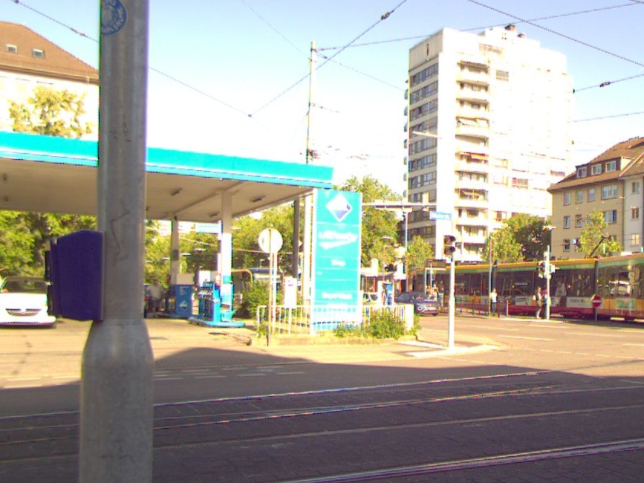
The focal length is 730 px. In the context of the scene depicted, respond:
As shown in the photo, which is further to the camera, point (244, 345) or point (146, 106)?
point (244, 345)

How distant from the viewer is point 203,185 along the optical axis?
90.2 ft

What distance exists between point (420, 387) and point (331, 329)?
30.2 ft

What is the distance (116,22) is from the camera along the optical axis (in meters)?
1.69

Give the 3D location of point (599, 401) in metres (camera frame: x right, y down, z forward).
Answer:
(3.30, 1.84, 8.25)

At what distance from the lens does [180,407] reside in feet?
27.1

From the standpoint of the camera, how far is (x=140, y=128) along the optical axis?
186 centimetres

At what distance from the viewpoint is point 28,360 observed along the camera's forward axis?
47.8ft

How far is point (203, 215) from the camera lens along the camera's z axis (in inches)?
1520

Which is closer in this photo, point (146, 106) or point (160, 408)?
point (146, 106)

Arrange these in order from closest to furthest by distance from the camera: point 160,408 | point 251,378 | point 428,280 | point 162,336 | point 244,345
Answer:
point 160,408 → point 251,378 → point 244,345 → point 162,336 → point 428,280

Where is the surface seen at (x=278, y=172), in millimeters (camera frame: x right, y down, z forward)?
(-1309, -2069, 23967)

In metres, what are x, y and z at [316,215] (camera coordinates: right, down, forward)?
(-0.11, -0.64, 20.03)

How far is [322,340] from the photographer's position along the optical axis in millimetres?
18283

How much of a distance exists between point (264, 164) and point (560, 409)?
17.1 m

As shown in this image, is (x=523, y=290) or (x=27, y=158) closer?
(x=27, y=158)

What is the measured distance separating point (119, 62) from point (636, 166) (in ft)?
267

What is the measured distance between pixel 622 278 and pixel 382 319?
63.6 feet

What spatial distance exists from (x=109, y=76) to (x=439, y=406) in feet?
22.8

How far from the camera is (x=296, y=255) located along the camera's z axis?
34677 millimetres

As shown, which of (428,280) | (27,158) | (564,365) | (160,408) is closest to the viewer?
(160,408)

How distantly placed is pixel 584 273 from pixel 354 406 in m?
29.9

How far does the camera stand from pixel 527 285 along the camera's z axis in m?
44.2
